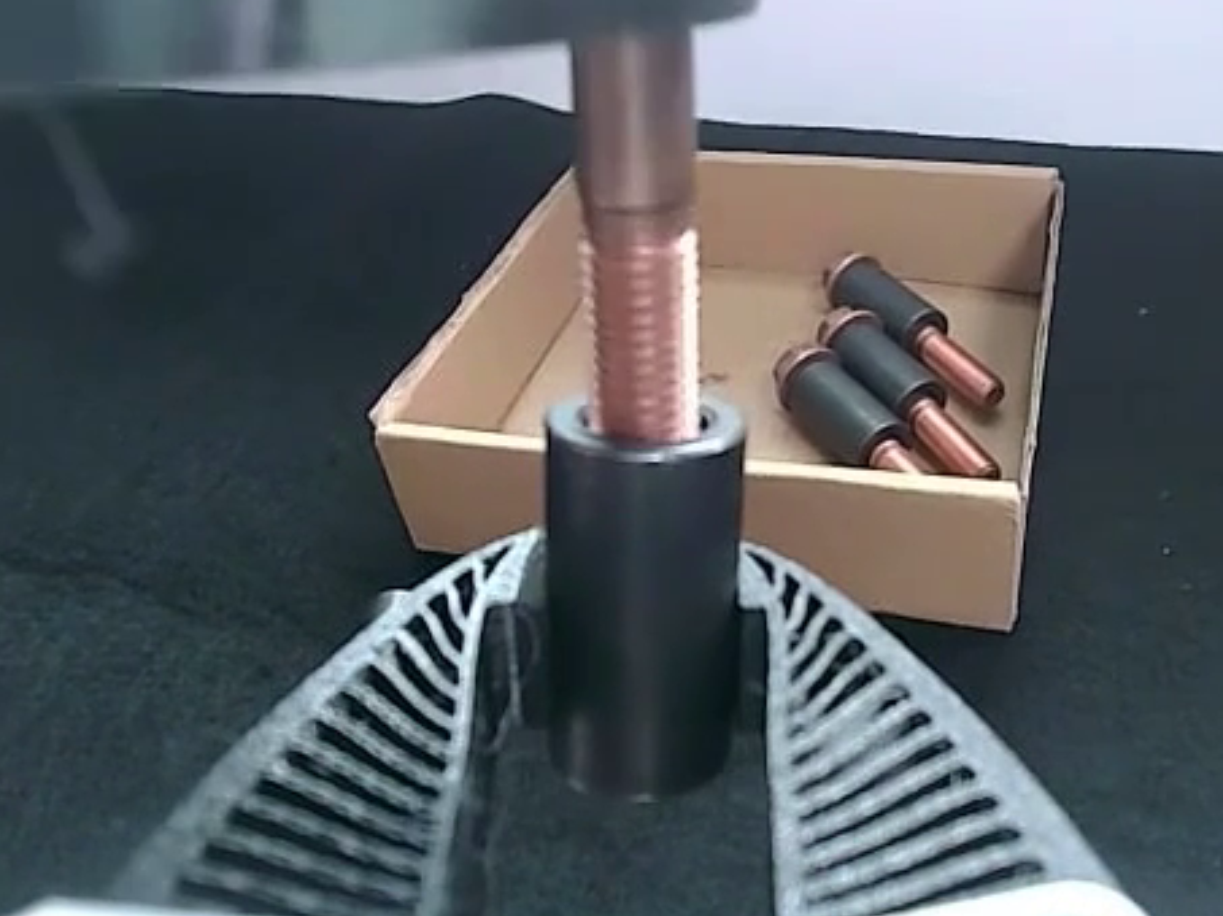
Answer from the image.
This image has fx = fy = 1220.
[request] If this photo were printed mirror-reversed across a two-page spread, which page would the cardboard box @ (924, 547) be on, left or right?
a) right
b) left
[reply] b)
[request] Is there more horizontal room between the cardboard box @ (924, 547) and the right edge of the photo than between it and the left edge?
a) no
b) yes
[reply] a)
